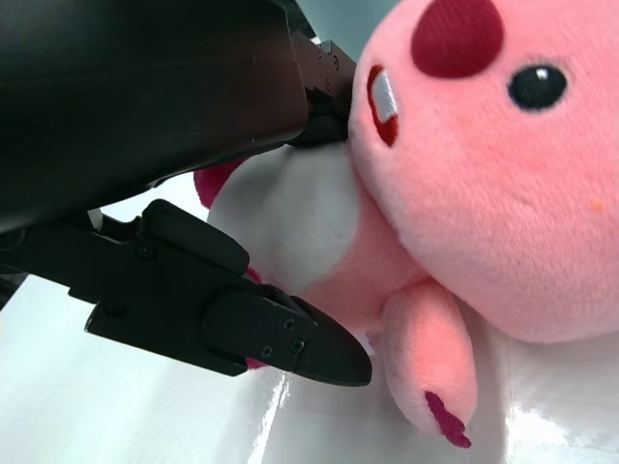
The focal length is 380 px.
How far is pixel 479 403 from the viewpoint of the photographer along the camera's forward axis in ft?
0.41

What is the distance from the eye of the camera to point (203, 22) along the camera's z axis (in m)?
0.07

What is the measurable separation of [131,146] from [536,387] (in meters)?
0.13

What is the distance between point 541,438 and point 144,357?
0.661 ft

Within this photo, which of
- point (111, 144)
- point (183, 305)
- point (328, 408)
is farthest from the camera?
point (328, 408)

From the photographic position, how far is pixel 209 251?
0.09 meters

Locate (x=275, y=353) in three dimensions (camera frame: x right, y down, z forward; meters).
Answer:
(-0.010, 0.030, 0.094)

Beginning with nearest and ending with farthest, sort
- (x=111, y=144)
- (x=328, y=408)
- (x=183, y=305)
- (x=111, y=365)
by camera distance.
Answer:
1. (x=111, y=144)
2. (x=183, y=305)
3. (x=328, y=408)
4. (x=111, y=365)

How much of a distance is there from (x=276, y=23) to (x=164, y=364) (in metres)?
0.19

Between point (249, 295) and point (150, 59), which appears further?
point (249, 295)

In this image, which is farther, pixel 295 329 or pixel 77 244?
pixel 295 329

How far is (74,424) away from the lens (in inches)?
8.59

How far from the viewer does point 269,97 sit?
7.6cm

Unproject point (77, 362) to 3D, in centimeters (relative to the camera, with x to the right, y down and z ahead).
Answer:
(-16.0, 8.8, 25.6)

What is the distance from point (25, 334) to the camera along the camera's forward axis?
0.33 m

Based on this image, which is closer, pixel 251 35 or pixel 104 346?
pixel 251 35

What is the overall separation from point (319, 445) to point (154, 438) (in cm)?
9.1

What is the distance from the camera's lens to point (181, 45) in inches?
2.49

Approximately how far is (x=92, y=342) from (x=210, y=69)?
0.26 meters

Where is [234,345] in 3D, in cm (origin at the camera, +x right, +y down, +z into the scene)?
(-1.9, 2.7, 9.0)

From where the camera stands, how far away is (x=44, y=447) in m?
0.22

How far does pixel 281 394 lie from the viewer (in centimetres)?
16.4

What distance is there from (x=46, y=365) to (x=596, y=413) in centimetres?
32.3
